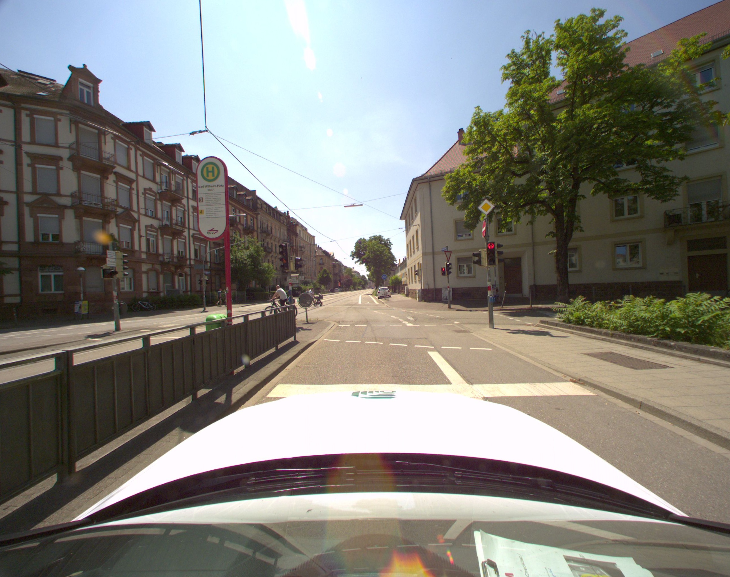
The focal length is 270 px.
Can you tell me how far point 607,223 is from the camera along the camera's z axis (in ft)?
57.1

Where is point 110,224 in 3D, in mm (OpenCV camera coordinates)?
(-21673, -5100, 22816)

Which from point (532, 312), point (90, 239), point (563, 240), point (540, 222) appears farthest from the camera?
point (90, 239)

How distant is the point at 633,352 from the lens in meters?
5.59

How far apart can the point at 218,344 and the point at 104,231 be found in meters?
27.2

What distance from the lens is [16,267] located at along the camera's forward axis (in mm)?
19676

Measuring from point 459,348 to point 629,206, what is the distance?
18.3 m

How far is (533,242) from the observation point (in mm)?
19679

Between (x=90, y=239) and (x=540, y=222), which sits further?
(x=90, y=239)

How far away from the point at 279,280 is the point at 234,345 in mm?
60169

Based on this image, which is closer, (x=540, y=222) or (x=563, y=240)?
(x=563, y=240)

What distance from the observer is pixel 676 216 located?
14907 millimetres

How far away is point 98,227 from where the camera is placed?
22.2 m

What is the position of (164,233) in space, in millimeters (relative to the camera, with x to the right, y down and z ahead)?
(-21043, -5434, 28005)

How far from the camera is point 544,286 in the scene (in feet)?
63.6

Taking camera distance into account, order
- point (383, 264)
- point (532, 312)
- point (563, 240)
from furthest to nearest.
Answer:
point (383, 264)
point (563, 240)
point (532, 312)

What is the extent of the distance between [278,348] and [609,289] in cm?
2057

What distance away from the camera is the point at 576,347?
6277mm

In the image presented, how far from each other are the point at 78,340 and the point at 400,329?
11.0 meters

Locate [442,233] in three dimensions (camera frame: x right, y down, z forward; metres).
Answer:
(6.00, -4.41, 22.67)

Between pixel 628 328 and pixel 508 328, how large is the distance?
3281mm

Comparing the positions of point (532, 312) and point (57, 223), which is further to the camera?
point (57, 223)

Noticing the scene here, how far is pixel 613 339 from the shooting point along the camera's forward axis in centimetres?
651
